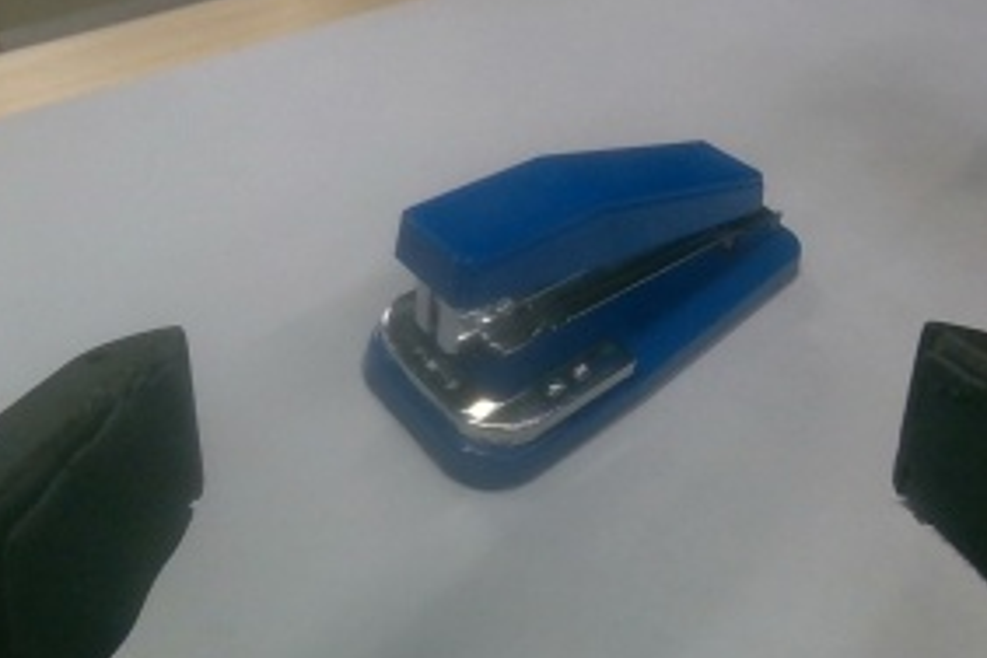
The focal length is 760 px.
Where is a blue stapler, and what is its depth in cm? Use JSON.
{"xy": [589, 264], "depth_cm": 17.5}
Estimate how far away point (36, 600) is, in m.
0.062
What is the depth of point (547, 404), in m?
0.176
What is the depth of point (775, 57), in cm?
34.4
